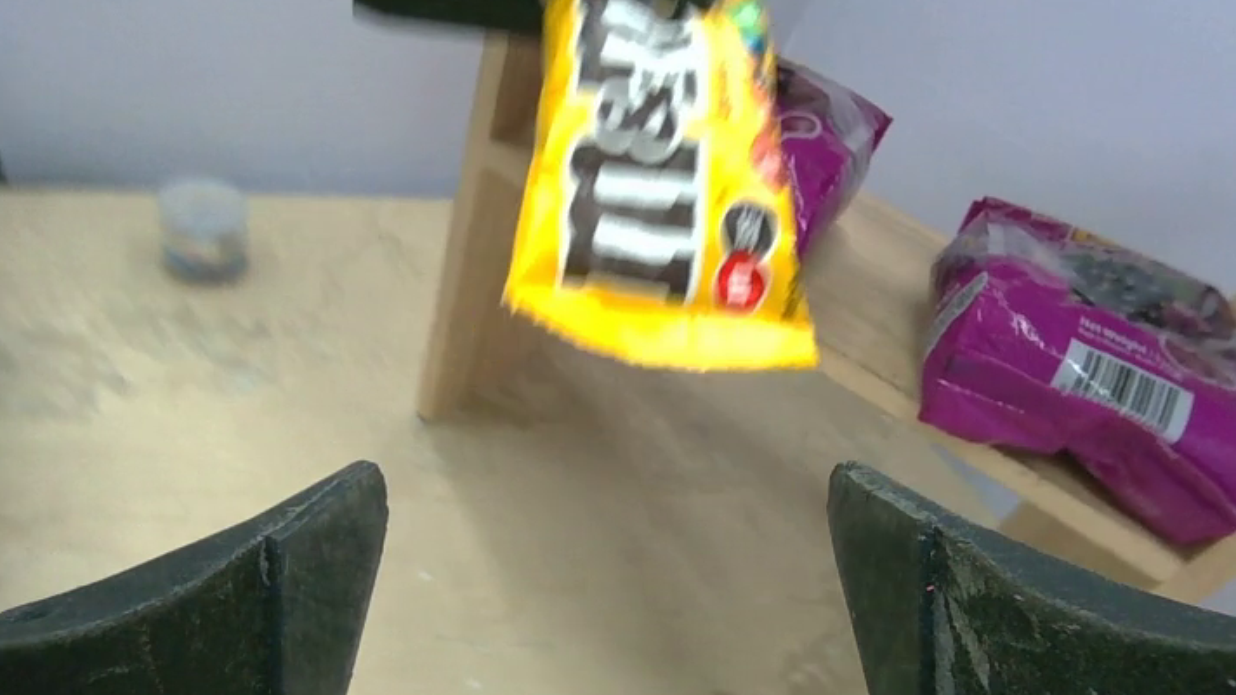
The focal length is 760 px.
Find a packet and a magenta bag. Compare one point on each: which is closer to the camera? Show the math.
Packet: pixel (653, 270), depth ≈ 14.2 cm
Magenta bag: pixel (1094, 360), depth ≈ 28.1 cm
Depths: 14.2 < 28.1
Closer to the camera: packet
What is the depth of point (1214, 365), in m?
0.300
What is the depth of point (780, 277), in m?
0.153
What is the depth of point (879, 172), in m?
0.797
